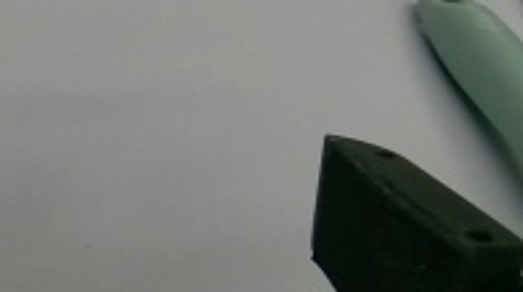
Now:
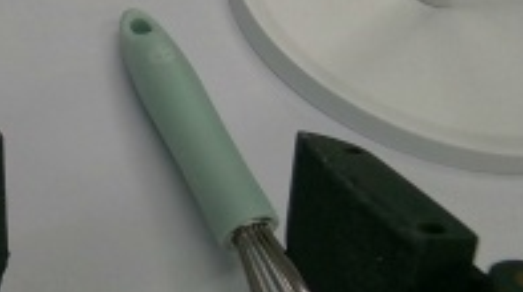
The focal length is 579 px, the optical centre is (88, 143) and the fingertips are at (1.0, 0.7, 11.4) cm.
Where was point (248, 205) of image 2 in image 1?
out of view
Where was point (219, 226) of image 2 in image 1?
out of view
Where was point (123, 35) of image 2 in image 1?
[424, 4]
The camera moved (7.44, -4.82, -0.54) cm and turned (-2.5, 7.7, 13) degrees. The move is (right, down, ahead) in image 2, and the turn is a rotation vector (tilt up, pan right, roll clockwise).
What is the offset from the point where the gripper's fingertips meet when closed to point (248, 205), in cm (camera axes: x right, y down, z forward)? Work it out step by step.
Match in image 1: out of view, so can't triangulate
Depth ≈ 18.7 cm
Right of the camera = (x - centre x) * depth / focal length = (248 - 88) * 18.7 / 579 = 5.2 cm
Down from the camera = (y - centre y) * depth / focal length = (205 - 143) * 18.7 / 579 = 2.0 cm
Offset = (right, down, depth) - fingertips = (5.2, 2.0, 18.7) - (1.0, 0.7, 11.4) = (4.2, 1.3, 7.3) cm
Between the fingers? no
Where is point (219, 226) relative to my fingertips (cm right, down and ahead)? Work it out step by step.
Match in image 1: out of view, so can't triangulate
Depth ≈ 19.1 cm
Right of the camera = (x - centre x) * depth / focal length = (219 - 88) * 19.1 / 579 = 4.3 cm
Down from the camera = (y - centre y) * depth / focal length = (226 - 143) * 19.1 / 579 = 2.7 cm
Offset = (right, down, depth) - fingertips = (4.3, 2.7, 19.1) - (1.0, 0.7, 11.4) = (3.3, 2.0, 7.7) cm
Between the fingers? no
